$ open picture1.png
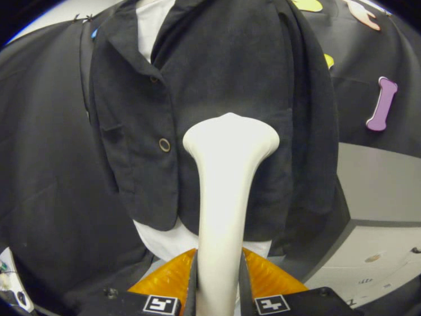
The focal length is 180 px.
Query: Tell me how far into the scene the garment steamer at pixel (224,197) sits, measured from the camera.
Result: 131 mm
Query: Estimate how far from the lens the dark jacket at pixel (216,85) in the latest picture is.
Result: 218 mm
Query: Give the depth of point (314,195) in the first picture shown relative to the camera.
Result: 244 mm
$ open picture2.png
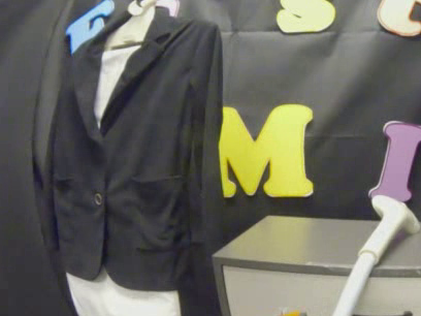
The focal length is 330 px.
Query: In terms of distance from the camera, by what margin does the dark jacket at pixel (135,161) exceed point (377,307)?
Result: 250 mm
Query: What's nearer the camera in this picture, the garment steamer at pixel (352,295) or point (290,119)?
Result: The garment steamer at pixel (352,295)
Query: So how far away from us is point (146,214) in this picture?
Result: 624 mm
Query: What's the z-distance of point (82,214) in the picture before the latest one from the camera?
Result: 818 mm
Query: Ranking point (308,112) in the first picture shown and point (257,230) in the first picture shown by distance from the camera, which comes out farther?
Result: Point (257,230) in the first picture shown
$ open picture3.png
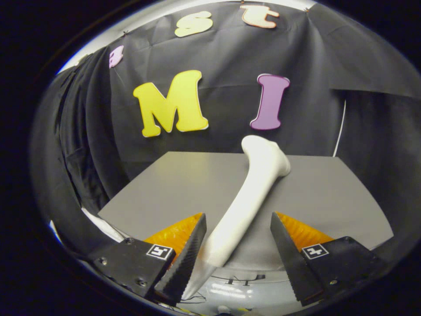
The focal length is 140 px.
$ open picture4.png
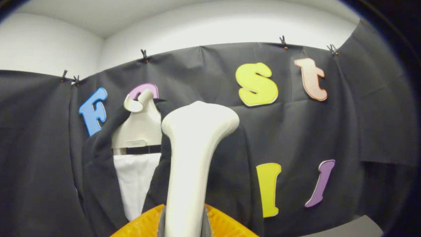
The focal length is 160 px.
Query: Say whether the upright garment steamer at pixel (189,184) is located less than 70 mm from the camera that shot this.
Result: No
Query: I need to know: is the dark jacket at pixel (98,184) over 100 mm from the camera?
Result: Yes
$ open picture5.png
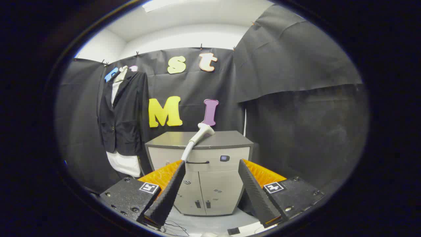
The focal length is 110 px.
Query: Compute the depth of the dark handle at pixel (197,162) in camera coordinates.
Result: 441 mm
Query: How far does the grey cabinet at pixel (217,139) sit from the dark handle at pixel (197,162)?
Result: 166 mm
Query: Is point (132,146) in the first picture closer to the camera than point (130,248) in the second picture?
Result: Yes
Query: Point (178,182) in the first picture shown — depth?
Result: 287 mm
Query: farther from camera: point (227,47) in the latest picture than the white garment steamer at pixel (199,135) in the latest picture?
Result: Yes
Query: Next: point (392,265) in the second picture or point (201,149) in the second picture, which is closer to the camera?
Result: Point (392,265) in the second picture
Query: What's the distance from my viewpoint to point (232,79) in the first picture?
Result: 207 mm
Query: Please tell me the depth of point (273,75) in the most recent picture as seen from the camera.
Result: 441 mm
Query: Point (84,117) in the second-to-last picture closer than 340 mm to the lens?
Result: No
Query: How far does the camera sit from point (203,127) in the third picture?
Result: 605 mm
